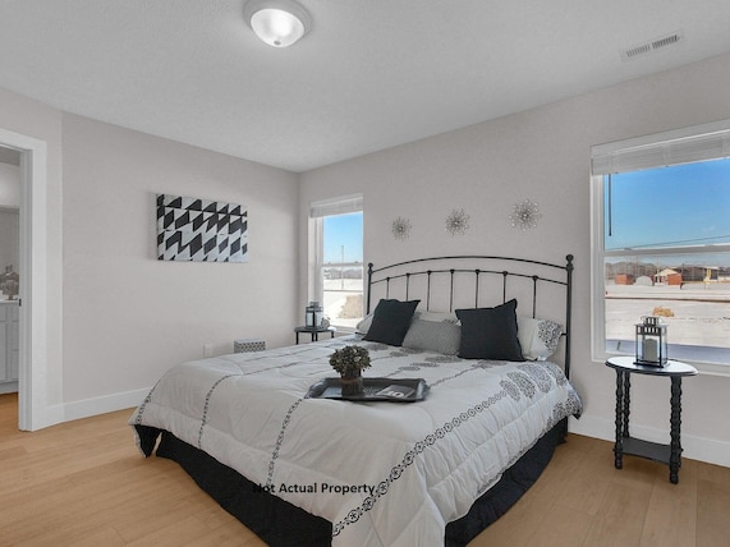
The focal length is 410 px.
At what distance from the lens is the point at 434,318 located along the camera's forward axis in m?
3.40

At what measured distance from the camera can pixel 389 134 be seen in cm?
377

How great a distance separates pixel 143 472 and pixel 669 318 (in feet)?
11.5

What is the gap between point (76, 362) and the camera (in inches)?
133

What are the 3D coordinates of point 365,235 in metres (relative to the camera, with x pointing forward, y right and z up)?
(4.39, 0.00, 0.41)

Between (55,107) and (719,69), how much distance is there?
4.69m

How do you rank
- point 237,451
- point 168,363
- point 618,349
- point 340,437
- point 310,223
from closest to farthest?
point 340,437, point 237,451, point 618,349, point 168,363, point 310,223

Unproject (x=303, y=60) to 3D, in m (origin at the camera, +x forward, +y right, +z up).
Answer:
(2.53, -0.38, 1.32)

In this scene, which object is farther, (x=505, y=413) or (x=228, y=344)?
(x=228, y=344)

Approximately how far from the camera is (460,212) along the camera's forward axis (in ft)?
11.8

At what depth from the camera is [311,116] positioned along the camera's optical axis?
11.1 feet

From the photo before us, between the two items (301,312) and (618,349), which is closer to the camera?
(618,349)

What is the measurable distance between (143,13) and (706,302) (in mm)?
3700

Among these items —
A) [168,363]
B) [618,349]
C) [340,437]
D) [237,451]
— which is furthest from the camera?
[168,363]

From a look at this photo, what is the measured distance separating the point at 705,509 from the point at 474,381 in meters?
1.27

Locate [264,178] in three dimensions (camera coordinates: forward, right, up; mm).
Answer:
(4761, -1175, 1113)

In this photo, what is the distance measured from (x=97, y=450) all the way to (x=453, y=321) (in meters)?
2.65

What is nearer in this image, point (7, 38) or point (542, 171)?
point (7, 38)

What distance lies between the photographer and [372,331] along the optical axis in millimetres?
3486

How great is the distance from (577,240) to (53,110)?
4177 mm

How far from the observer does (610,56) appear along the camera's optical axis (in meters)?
2.46

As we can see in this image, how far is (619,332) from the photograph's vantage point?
9.41 ft

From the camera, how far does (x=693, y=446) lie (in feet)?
8.22
